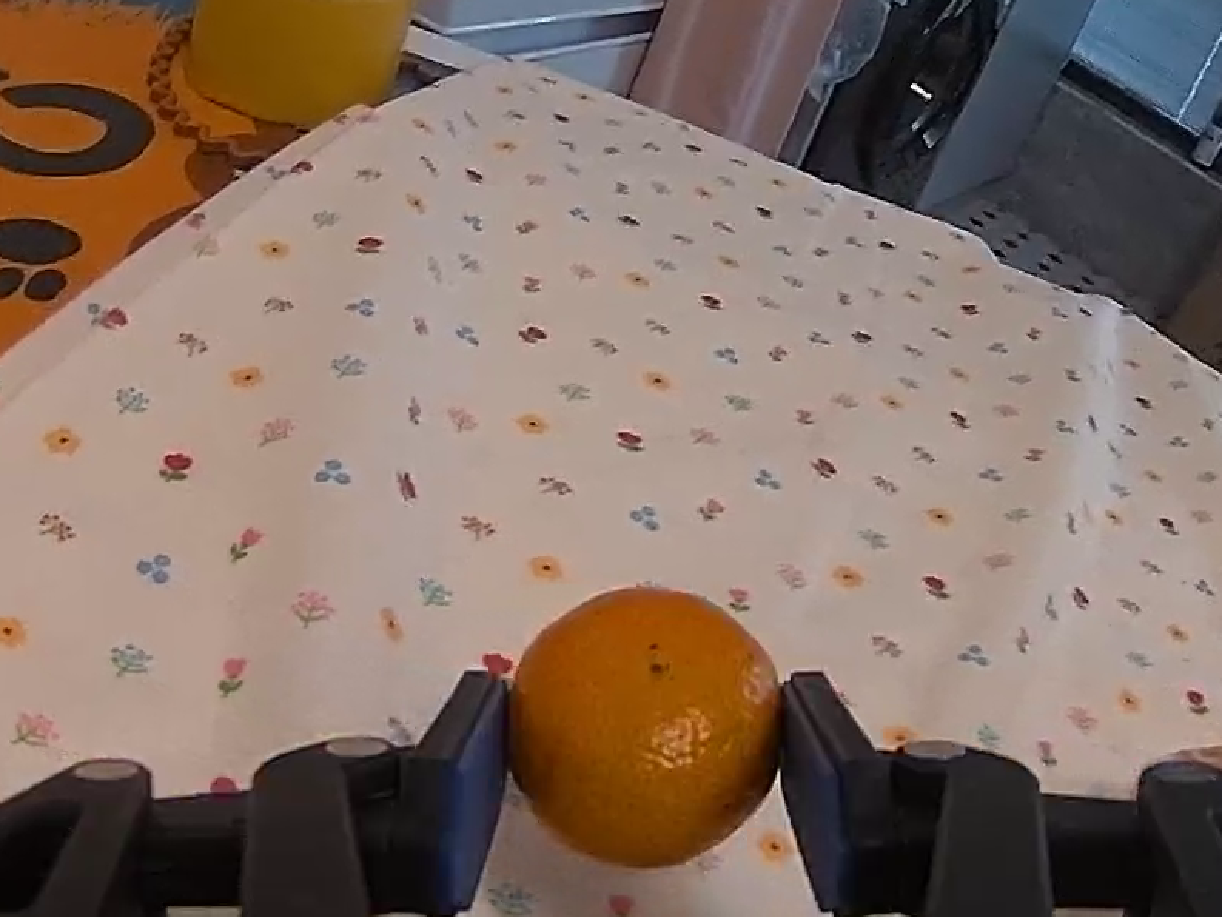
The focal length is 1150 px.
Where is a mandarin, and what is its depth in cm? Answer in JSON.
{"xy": [647, 748], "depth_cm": 13.3}
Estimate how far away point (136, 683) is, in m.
0.188
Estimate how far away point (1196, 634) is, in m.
0.318
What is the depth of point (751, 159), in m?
0.478
